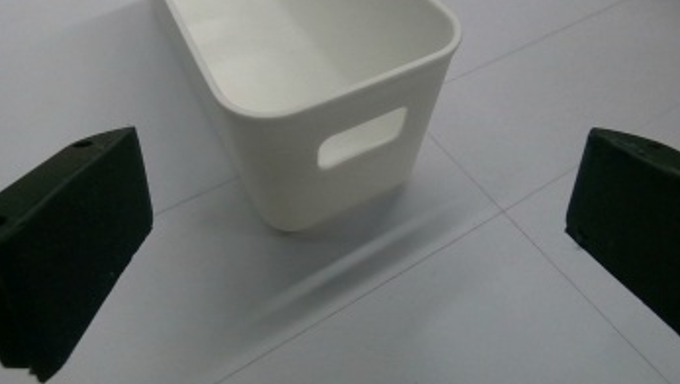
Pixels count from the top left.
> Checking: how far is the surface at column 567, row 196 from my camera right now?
9.1 inches.
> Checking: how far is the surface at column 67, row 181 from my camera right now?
2.6 inches.
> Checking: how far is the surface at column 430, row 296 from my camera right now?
7.9 inches.
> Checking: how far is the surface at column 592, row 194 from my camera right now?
3.4 inches.
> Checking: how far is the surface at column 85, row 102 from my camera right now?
10.6 inches.
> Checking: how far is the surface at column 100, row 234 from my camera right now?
2.9 inches.
